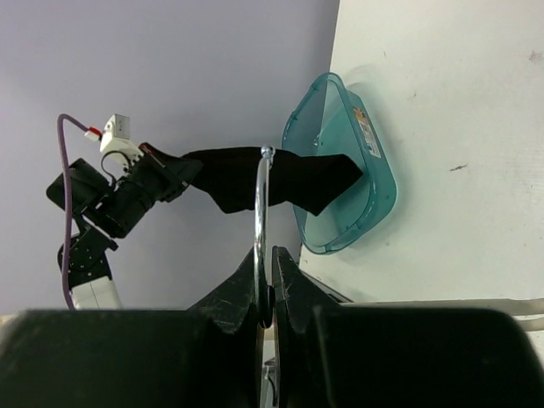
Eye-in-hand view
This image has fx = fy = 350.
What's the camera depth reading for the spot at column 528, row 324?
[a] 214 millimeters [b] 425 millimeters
[b] 425 millimeters
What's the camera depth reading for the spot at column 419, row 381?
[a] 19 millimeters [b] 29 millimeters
[b] 29 millimeters
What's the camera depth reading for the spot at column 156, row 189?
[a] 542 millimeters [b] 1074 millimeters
[a] 542 millimeters
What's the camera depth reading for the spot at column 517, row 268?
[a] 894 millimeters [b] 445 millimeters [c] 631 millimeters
[b] 445 millimeters
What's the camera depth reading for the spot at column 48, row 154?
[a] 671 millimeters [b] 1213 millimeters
[a] 671 millimeters
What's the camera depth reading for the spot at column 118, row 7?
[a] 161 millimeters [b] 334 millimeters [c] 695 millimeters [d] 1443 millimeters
[c] 695 millimeters
